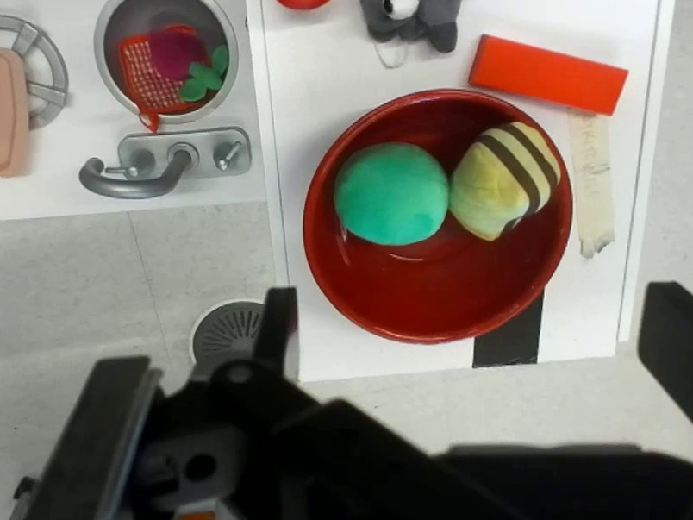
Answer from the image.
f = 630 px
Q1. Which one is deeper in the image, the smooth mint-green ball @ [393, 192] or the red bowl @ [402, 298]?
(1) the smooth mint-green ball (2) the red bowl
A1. (2) the red bowl

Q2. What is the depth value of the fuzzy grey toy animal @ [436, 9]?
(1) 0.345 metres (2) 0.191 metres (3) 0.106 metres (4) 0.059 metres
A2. (1) 0.345 metres

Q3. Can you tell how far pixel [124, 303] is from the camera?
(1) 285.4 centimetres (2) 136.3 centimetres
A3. (2) 136.3 centimetres

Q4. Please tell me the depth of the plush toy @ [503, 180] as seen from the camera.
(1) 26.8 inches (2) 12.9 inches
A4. (2) 12.9 inches

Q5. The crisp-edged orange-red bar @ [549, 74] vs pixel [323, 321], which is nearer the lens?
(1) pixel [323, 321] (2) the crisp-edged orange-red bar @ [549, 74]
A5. (2) the crisp-edged orange-red bar @ [549, 74]

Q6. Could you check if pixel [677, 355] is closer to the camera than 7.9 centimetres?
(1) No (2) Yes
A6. (1) No

